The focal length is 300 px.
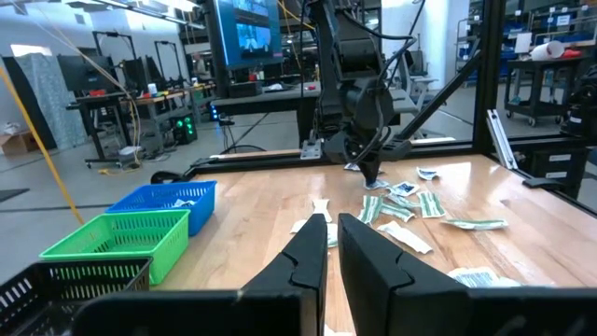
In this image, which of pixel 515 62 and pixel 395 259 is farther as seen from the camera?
pixel 515 62

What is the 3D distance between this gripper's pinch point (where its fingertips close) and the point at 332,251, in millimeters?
317

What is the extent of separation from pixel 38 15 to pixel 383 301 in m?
5.122

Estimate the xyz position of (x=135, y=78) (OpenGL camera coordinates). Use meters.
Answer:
(-1.952, 1.090, -3.538)

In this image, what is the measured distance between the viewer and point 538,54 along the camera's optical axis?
2903 mm

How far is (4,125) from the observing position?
432.8 cm

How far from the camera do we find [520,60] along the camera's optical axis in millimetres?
3186

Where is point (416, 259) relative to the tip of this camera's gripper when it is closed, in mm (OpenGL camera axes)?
(16, -1, 41)

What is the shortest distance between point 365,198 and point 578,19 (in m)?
4.295

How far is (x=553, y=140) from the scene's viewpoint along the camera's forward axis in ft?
2.147

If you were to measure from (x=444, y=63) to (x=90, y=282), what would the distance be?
13.983 feet

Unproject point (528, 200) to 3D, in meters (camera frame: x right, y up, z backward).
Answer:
(0.372, -0.047, -0.489)

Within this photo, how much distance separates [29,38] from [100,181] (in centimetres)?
218.2

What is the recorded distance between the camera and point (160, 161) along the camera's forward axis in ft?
11.178

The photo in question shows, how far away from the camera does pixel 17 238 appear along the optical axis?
6.891ft

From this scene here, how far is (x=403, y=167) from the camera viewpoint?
69.3cm

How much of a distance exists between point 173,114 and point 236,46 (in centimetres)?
295.7

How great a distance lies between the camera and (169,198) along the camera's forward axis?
1.868 ft

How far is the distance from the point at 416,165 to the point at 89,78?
13.181 ft

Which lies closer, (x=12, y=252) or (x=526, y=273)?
(x=526, y=273)

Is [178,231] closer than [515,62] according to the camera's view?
Yes

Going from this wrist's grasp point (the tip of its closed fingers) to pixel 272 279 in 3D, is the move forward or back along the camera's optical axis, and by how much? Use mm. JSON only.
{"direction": "back", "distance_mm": 49}

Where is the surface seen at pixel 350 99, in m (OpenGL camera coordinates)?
(0.080, 0.117, -0.492)

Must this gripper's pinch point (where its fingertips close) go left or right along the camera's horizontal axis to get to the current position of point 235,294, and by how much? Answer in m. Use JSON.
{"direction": "left", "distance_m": 0.018}

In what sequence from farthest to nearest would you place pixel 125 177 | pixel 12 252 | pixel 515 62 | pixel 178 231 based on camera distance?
1. pixel 515 62
2. pixel 125 177
3. pixel 12 252
4. pixel 178 231

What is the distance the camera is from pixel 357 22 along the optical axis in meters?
0.526

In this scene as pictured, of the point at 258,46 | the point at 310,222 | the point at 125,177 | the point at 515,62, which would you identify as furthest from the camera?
the point at 515,62
